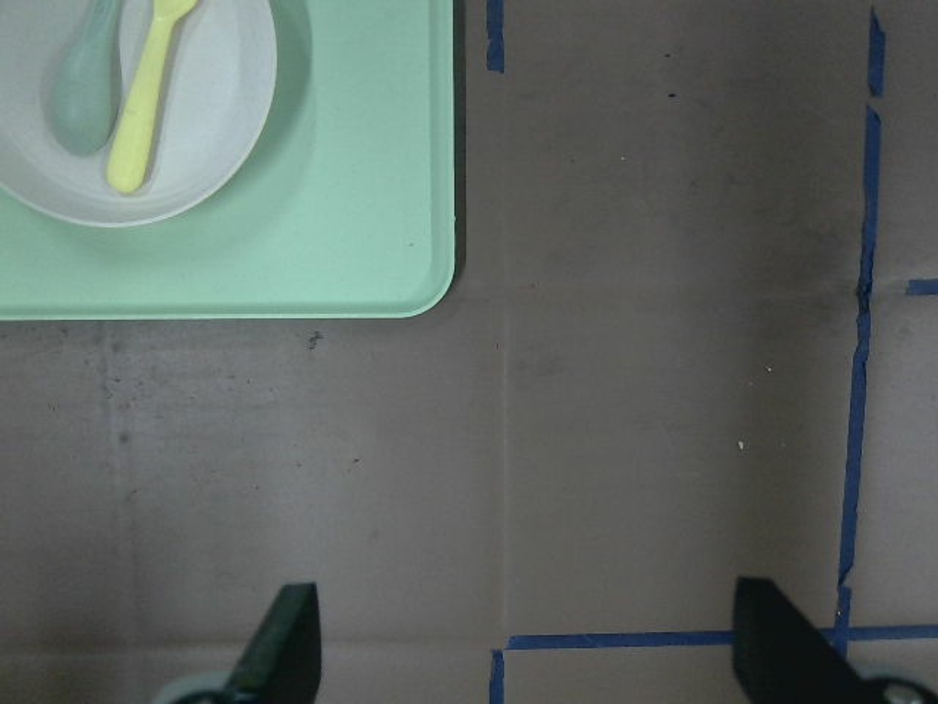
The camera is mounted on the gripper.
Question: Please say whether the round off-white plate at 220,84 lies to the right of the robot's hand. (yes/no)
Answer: no

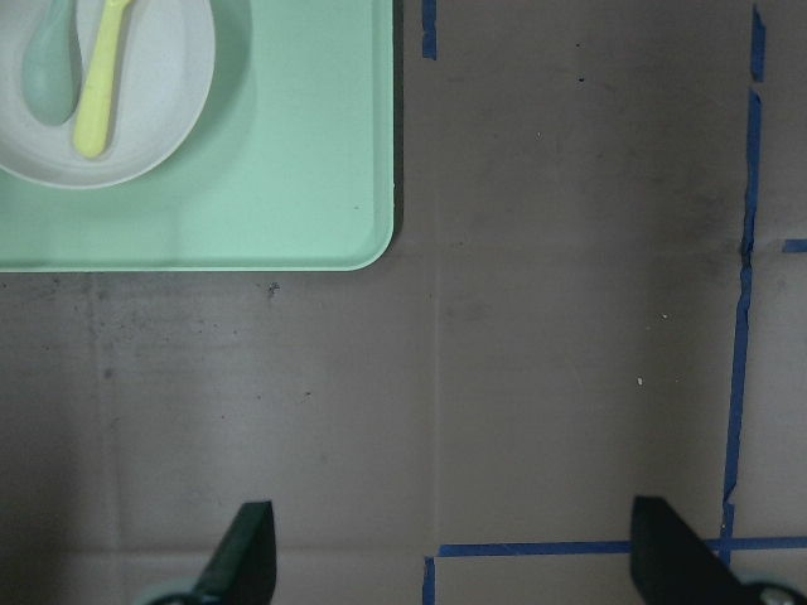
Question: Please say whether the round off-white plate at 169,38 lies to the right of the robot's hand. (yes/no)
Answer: no

